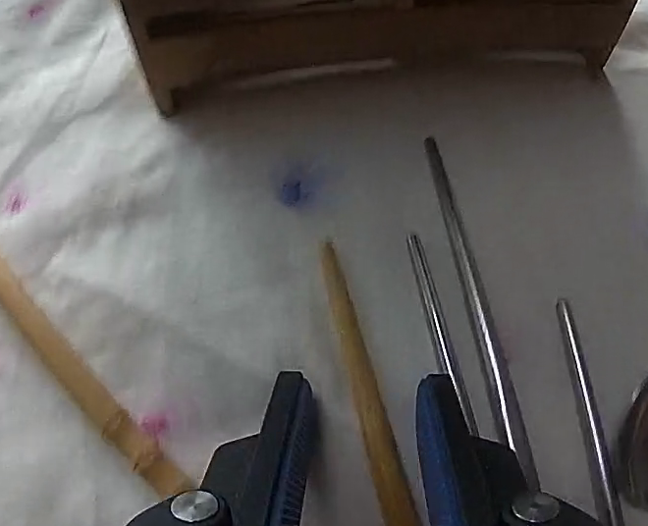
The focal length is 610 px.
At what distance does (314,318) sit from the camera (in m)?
0.134

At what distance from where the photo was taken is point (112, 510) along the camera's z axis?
11.4 cm

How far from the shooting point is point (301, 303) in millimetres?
136

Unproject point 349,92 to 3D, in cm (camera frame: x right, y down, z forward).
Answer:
(0.7, -4.7, 16.2)

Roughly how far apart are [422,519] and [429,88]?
0.370 feet

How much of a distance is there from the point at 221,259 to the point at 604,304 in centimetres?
9.2

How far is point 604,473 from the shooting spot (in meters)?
0.117

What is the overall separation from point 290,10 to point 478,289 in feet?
0.266

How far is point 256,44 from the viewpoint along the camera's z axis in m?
0.147

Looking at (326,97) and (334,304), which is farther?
(326,97)

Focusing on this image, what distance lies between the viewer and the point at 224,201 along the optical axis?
147 mm

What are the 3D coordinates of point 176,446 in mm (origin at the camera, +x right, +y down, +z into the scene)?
(-31, 39, 121)

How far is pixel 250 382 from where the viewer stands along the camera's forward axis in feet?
0.419

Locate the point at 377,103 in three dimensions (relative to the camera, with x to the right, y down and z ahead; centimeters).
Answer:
(1.4, -4.3, 16.0)

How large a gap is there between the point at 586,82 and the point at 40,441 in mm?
177

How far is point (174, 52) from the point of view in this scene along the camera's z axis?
0.143 metres

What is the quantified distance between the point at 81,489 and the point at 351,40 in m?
0.127

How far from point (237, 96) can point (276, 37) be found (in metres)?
0.023

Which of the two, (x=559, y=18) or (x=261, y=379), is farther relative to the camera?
(x=559, y=18)

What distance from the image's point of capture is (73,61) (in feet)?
0.555

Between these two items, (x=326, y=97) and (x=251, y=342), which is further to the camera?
(x=326, y=97)
